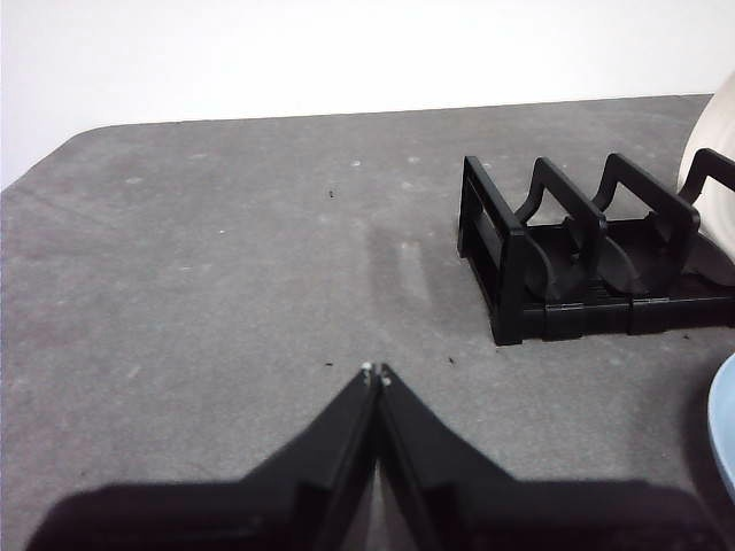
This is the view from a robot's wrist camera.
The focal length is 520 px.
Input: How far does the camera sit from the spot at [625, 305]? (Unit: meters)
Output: From the lens, the spot at [625, 305] is about 0.312 meters away.
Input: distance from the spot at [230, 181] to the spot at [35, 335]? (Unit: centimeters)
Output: The actual distance between the spot at [230, 181] and the spot at [35, 335] is close to 25.4 centimeters.
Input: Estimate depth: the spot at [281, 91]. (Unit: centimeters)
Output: The camera sees the spot at [281, 91] at a depth of 72.8 centimeters.
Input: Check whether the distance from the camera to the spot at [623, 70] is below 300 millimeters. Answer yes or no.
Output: No.
